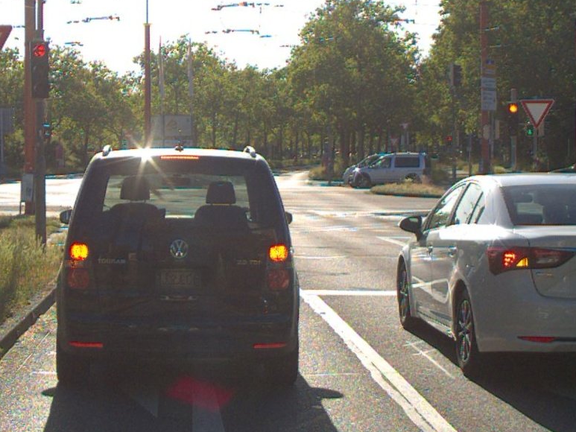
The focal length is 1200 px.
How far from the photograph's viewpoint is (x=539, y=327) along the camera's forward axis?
331 inches

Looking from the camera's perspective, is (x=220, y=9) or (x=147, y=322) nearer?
(x=147, y=322)

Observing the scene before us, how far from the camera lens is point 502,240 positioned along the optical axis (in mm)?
8635

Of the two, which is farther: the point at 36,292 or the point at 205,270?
the point at 36,292

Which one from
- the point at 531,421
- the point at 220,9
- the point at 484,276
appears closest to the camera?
the point at 531,421

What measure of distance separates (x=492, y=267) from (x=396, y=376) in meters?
1.04

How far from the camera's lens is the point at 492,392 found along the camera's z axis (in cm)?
847

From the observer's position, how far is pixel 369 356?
999 cm

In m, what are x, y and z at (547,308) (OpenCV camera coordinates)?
(1.75, 0.60, 8.35)

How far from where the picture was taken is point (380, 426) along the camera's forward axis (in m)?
7.30

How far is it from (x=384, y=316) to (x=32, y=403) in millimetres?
5459

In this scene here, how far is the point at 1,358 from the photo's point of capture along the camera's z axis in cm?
924

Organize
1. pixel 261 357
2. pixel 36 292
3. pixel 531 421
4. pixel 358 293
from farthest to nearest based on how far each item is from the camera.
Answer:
pixel 358 293 → pixel 36 292 → pixel 261 357 → pixel 531 421

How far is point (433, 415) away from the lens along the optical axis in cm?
766

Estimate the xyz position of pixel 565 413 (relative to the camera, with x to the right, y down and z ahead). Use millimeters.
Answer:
(1741, 1184, 7809)

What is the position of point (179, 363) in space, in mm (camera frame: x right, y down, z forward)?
(-823, 1058, 9083)

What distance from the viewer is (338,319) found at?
12128mm

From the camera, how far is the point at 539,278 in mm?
8452

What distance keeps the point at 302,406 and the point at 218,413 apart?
0.58 meters

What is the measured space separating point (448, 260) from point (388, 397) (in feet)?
6.85

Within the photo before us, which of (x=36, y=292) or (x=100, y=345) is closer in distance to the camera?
(x=100, y=345)

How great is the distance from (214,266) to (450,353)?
297 centimetres

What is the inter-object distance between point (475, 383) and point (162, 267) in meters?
2.40
